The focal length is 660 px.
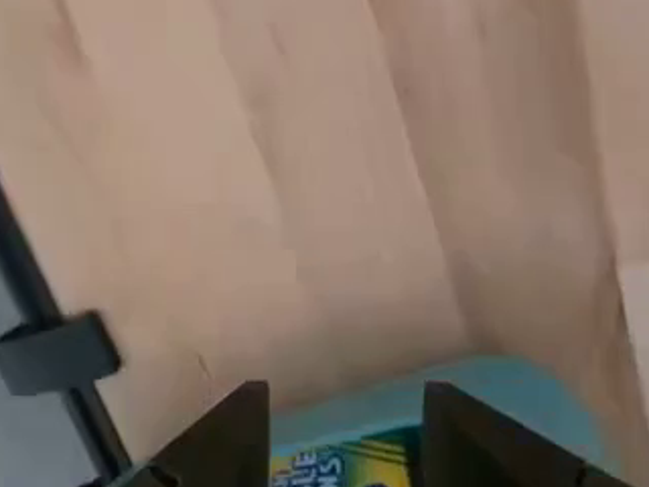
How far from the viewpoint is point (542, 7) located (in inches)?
6.82

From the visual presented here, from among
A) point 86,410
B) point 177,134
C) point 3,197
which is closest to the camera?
point 177,134

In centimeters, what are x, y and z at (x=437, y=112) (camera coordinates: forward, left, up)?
(18.8, -3.1, 3.6)

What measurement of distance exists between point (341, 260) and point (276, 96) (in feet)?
0.177

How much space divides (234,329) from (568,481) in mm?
169

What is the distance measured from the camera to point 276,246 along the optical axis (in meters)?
0.215

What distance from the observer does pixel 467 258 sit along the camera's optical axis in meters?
0.198

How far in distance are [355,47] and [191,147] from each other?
61mm

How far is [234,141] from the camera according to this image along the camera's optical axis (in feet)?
0.682

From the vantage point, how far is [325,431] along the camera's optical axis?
17.7cm

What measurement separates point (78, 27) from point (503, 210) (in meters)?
0.144

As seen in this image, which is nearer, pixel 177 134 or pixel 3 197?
pixel 177 134

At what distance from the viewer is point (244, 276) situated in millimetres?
222

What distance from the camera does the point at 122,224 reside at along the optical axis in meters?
0.229

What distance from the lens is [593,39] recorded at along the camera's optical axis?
172mm

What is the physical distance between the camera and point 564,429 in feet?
0.576

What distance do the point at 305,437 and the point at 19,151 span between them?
14.6 centimetres

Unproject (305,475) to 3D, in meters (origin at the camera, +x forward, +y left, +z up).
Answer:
(0.169, 0.005, -0.061)

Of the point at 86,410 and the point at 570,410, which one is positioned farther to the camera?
the point at 86,410

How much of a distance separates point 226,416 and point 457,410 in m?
0.032

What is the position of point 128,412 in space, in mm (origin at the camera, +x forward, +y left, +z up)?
(257, 79, -68)

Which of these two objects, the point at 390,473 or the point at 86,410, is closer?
the point at 390,473

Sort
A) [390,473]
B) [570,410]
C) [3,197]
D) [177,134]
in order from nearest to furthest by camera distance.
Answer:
[390,473] → [570,410] → [177,134] → [3,197]
